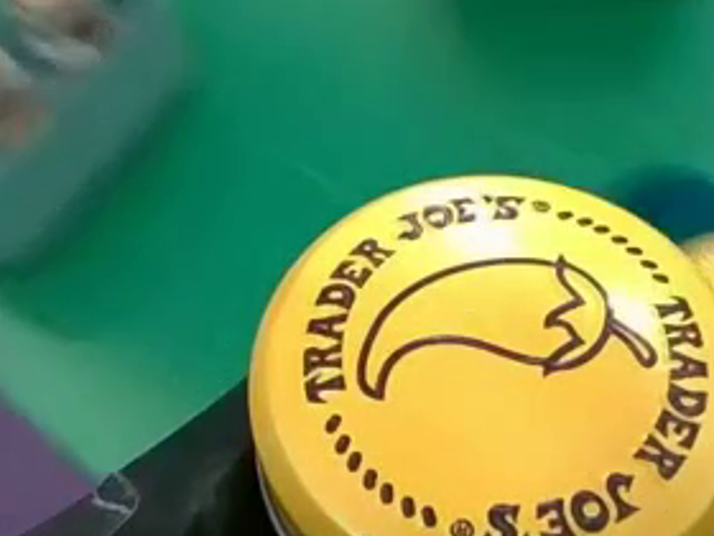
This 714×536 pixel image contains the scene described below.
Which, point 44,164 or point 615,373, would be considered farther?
point 44,164

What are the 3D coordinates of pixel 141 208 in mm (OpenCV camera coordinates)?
(-95, -27, 378)

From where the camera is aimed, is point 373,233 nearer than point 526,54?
Yes

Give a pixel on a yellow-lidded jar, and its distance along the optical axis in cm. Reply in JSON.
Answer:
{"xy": [498, 419], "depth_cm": 7.4}

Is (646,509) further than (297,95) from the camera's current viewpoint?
No

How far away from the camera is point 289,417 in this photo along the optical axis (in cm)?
7.6

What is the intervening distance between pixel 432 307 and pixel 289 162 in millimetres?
296

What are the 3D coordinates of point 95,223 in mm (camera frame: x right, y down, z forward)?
(-116, -20, 380)

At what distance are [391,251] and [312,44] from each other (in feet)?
1.10

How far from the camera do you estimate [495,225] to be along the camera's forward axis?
89 millimetres

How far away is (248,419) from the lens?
88 mm

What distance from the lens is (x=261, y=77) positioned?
1.315ft

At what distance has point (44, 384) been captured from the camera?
345mm

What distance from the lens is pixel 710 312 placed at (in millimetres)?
80

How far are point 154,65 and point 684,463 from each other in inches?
13.25

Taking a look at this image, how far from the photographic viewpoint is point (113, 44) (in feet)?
1.13

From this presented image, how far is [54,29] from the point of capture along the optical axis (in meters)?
0.37

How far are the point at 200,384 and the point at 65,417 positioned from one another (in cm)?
5.6
